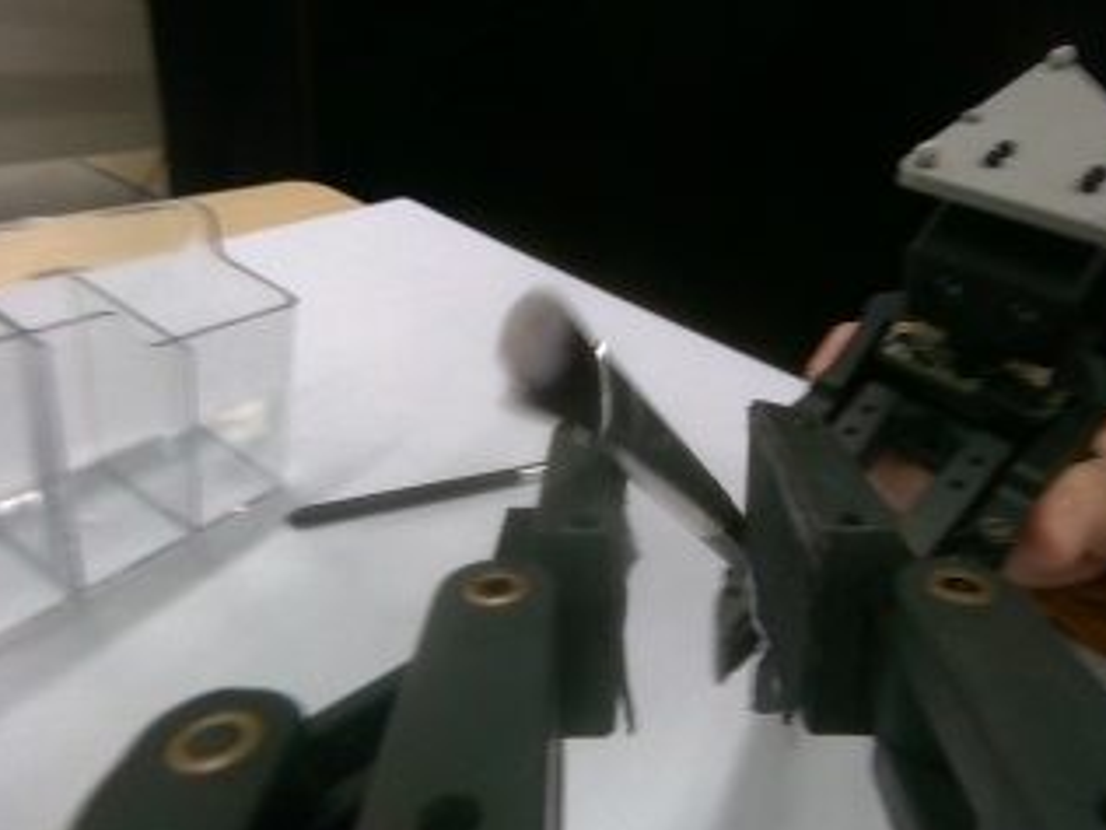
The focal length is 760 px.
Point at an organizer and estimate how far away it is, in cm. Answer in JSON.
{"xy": [78, 386], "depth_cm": 20.7}
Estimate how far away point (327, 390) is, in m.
0.371
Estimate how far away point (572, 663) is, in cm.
7.7
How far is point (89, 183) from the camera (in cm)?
139.3
